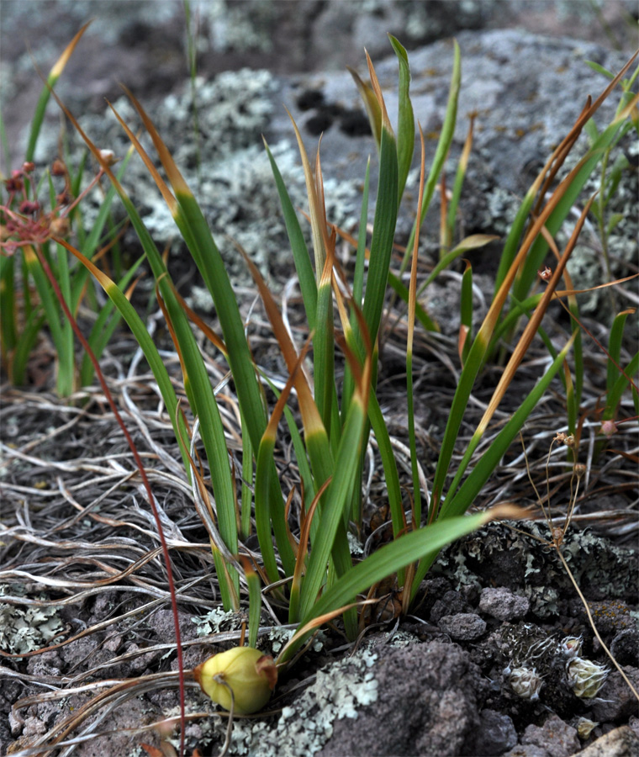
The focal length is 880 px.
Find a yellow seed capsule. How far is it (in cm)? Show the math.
Pixel: (238, 678)
Endpoints: (193, 674), (277, 681)
Size in pixels = sqrt((277 - 193)**2 + (681 - 674)**2) = 84 px
Physical size ~ 2.0 cm
Distance from the camera = focal length * physical size / size in pixels = 880 * 2.0 / 84 = 21.0 cm
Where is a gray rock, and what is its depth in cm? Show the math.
Pixel: (503, 604)
Endpoints: (480, 599), (529, 609)
Size in pixels = sqrt((529 - 480)**2 + (609 - 599)**2) = 50 px
Physical size ~ 1.4 cm
Distance from the camera = focal length * physical size / size in pixels = 880 * 1.4 / 50 = 24.6 cm
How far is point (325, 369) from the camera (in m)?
0.225
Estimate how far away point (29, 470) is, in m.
0.322
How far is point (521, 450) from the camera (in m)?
0.299
